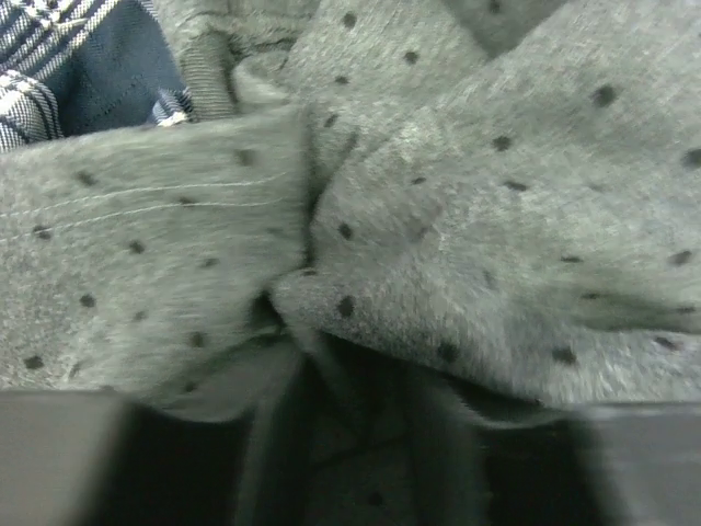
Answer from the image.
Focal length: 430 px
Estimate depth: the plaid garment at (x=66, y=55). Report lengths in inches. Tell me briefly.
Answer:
The plaid garment at (x=66, y=55) appears at a camera distance of 5.8 in.
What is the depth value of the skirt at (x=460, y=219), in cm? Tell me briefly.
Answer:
Seen from the camera, the skirt at (x=460, y=219) lies at a depth of 9.9 cm.
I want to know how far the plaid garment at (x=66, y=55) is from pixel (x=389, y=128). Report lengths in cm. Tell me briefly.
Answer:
From the plaid garment at (x=66, y=55) to pixel (x=389, y=128) it is 12.0 cm.
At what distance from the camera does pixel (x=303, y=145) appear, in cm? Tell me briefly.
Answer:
The range from the camera to pixel (x=303, y=145) is 12.1 cm.
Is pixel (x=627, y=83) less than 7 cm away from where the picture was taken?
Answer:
No.
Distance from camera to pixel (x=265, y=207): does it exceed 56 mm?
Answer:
Yes.
